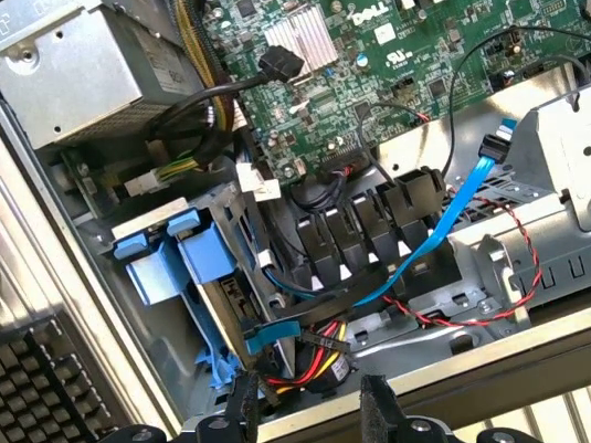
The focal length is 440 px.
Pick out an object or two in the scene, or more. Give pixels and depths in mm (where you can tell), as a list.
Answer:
- keyboard (27, 392): 392 mm
- blue cable (451, 214)
- disk (173, 271): 236 mm

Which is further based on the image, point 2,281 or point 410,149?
point 2,281

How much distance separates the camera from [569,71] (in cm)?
35.6

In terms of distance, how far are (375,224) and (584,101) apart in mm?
142

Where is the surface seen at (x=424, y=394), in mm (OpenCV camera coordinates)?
(69, 93, 235)

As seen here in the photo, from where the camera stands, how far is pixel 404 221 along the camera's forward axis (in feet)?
0.949

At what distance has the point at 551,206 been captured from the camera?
282 mm

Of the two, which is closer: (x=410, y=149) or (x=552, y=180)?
(x=552, y=180)

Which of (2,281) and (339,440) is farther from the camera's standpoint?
(2,281)

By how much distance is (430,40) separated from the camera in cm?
33.5

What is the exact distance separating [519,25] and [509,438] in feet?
1.074

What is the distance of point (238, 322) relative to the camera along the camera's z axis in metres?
0.244

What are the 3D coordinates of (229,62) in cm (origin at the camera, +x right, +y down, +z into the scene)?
(-5.2, -12.4, 33.8)

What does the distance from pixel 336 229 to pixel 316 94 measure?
118 millimetres

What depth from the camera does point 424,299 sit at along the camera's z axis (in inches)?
11.78

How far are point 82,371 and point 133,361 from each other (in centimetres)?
21.8

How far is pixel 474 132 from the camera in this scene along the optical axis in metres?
0.363

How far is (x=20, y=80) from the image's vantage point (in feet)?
0.657
